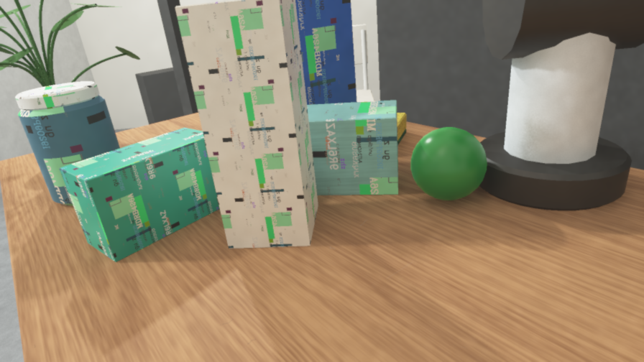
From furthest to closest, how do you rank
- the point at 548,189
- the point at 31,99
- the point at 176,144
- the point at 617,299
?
1. the point at 31,99
2. the point at 176,144
3. the point at 548,189
4. the point at 617,299

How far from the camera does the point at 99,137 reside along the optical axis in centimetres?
46.2

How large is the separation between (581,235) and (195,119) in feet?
2.220

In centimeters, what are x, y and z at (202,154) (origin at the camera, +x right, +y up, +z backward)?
(-11.7, 2.6, -40.0)

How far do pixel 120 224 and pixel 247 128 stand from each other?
14.5cm

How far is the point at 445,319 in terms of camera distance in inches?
10.13

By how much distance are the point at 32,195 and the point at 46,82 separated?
0.187m

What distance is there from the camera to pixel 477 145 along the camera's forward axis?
36.9 cm

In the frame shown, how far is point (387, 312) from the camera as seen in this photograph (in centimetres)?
26.9

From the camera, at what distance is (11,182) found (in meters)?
0.568

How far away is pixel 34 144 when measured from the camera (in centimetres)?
44.2

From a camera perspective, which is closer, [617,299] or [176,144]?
[617,299]

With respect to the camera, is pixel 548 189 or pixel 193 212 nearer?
pixel 548 189

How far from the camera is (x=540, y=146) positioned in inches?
14.59

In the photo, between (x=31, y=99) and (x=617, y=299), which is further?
(x=31, y=99)

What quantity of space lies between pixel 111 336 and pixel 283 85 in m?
0.207

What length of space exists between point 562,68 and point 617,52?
0.497 metres

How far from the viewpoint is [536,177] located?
0.356m

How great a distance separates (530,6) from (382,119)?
0.486 feet

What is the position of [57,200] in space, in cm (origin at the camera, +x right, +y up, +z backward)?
(-30.4, -2.3, -47.1)

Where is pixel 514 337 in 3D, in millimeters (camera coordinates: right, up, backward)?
(112, -91, -240)

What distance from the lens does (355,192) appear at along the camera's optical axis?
428 millimetres

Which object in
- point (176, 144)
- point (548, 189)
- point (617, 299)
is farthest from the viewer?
point (176, 144)
